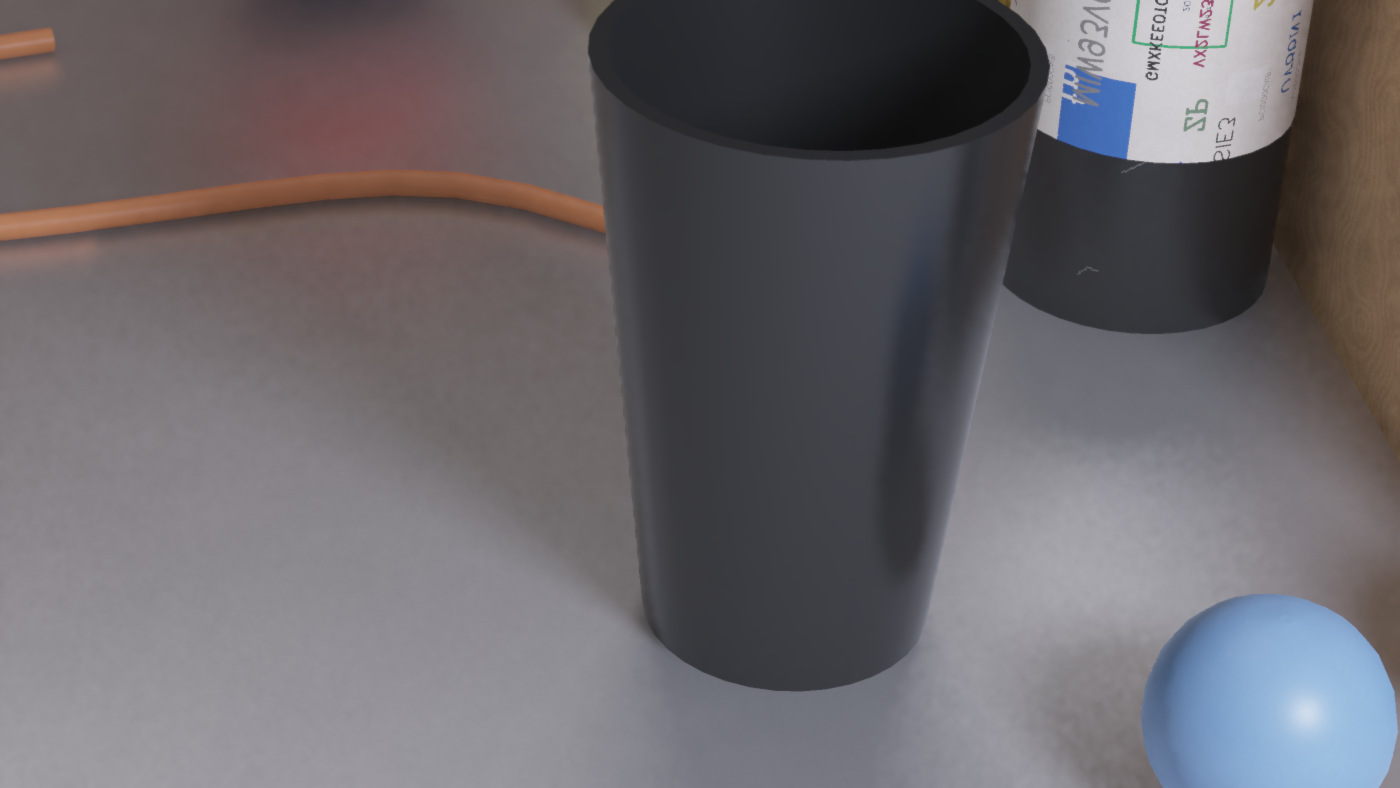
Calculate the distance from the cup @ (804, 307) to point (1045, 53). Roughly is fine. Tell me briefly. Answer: Roughly 6 centimeters.
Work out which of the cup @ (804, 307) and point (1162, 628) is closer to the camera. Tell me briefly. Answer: the cup @ (804, 307)
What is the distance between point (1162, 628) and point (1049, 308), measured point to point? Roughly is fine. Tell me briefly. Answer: Close to 11 centimeters.
